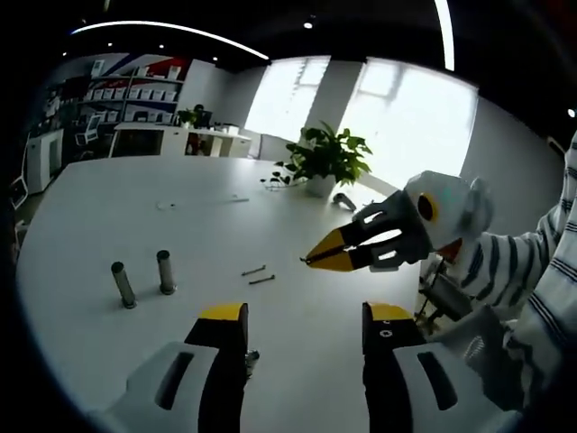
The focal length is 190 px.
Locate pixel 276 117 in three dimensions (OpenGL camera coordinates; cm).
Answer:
(-49.8, 202.4, -334.9)

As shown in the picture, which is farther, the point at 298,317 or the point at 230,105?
the point at 230,105

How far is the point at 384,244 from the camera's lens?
185 mm

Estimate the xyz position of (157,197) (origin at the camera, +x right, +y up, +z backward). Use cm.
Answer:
(-39.8, 6.6, -41.4)

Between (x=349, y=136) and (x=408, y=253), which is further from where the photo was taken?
(x=349, y=136)

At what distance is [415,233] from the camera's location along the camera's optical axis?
17.8cm

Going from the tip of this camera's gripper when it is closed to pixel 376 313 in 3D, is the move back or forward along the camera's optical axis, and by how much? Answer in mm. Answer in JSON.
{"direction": "back", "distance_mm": 24}

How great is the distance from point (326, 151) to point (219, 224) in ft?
1.998

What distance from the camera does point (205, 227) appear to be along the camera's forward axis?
0.384m

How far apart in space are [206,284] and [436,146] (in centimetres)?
264.7

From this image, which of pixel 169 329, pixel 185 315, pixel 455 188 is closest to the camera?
pixel 455 188

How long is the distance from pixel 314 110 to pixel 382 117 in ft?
3.583

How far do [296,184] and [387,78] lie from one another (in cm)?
247.3

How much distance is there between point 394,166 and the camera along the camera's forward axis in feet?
7.314

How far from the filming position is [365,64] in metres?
2.107

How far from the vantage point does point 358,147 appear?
0.814 meters

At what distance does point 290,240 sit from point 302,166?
477 mm

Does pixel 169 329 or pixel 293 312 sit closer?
pixel 169 329

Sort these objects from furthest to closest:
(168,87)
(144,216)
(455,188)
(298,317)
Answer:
(168,87), (144,216), (298,317), (455,188)

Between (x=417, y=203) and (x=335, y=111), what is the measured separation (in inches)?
112.73

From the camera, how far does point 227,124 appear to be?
3.303m

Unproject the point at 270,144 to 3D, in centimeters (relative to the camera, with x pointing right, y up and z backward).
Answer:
(-29.2, 70.3, -165.4)

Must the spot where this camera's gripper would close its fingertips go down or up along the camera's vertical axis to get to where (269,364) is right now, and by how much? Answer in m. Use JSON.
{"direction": "down", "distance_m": 0.114}

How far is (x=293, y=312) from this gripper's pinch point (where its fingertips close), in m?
0.176

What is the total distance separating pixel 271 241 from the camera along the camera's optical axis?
0.433 m

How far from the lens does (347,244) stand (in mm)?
197

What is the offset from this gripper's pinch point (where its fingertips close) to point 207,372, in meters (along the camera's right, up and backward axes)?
(-0.034, 0.009, 0.073)
